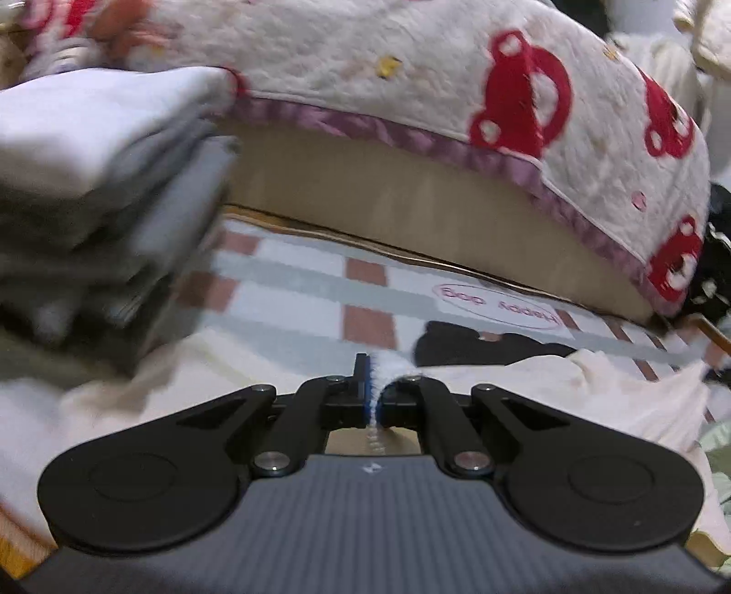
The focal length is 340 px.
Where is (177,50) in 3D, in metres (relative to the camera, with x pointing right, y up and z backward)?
(-0.346, 0.427, -0.436)

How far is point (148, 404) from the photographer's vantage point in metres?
0.241

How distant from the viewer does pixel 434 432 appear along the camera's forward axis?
0.074 meters

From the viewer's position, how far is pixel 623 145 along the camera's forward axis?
51.4 cm

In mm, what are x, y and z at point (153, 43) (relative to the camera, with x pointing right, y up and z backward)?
(-375, 425, -390)

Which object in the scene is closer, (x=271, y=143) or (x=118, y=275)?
(x=118, y=275)

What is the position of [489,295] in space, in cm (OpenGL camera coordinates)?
(22.0, -1.6, -60.3)

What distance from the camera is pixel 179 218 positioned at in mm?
236

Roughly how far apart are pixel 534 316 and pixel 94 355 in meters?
0.662

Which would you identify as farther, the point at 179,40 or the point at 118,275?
the point at 179,40

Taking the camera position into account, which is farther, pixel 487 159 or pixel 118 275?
pixel 487 159

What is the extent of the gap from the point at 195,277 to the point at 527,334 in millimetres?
517

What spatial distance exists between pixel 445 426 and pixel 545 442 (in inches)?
0.96

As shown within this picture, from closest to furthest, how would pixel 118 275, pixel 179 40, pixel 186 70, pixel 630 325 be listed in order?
pixel 118 275, pixel 186 70, pixel 179 40, pixel 630 325

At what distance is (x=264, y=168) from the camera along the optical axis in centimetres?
57.0

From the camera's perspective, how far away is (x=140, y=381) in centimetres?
25.3

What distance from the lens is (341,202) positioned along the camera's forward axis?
0.605 metres

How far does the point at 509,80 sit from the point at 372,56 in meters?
0.236

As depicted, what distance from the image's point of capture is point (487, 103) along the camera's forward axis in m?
0.498

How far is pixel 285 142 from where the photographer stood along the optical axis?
0.547 metres

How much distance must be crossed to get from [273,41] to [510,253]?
1.959 ft

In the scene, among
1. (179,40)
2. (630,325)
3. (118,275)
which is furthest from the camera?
(630,325)

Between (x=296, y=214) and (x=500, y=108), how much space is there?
16.23 inches
